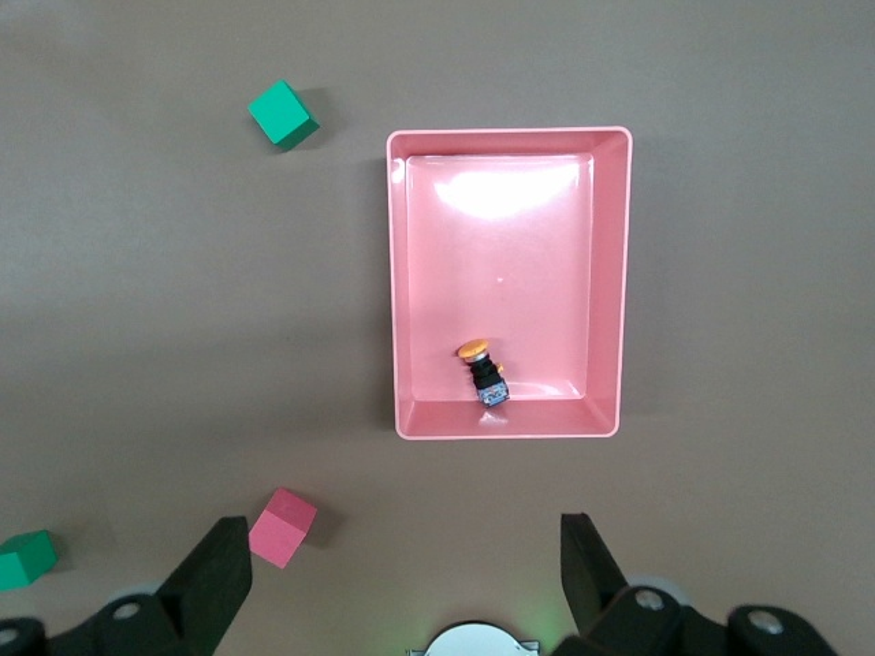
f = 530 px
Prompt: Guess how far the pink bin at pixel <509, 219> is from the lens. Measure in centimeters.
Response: The depth is 62.5cm.

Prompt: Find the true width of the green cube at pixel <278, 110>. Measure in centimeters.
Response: Best guess: 5.2cm.

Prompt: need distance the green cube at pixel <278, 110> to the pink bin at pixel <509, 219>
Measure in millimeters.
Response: The distance is about 282mm.

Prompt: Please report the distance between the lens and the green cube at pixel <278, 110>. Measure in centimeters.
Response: About 56.3cm from the camera.

